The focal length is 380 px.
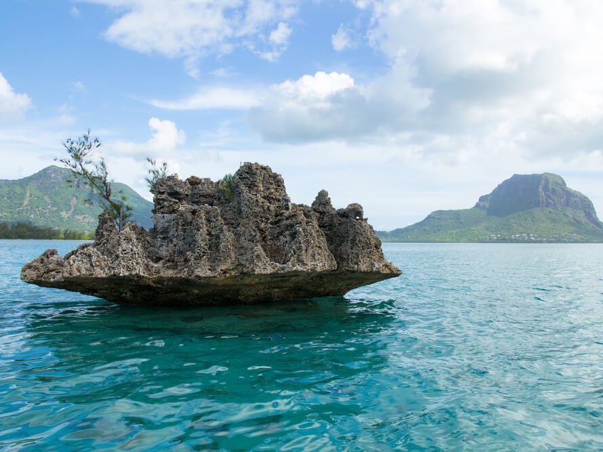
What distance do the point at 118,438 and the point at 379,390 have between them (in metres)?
4.92

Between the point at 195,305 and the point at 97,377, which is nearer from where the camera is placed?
the point at 97,377

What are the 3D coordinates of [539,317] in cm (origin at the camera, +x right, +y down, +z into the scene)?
(1031, 397, 1625)

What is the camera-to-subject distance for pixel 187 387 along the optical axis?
7.97 m

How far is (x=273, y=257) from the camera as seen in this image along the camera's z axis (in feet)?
49.2

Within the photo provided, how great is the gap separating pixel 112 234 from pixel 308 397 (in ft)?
34.9

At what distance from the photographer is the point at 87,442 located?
585cm

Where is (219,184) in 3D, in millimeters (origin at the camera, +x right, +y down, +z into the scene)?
(-3873, -1952, 18162)

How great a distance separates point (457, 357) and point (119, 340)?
973cm

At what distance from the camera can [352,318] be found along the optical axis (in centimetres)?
1542

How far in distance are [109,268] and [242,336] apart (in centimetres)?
542

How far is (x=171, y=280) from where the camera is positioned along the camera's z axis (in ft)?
46.9

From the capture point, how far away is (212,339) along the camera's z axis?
38.3 ft

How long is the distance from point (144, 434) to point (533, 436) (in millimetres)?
6342

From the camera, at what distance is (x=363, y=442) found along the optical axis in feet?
19.6

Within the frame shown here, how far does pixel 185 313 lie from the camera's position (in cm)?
1555

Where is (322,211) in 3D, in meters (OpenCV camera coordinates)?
(1.01, -0.71, 18.14)

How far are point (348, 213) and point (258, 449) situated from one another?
40.2ft

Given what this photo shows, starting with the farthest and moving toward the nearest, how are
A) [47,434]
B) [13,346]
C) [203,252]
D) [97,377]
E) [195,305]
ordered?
[195,305] → [203,252] → [13,346] → [97,377] → [47,434]

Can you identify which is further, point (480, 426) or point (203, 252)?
point (203, 252)

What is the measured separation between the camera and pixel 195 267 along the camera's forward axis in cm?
1396

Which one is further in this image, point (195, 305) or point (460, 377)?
point (195, 305)

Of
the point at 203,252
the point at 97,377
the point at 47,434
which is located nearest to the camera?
the point at 47,434
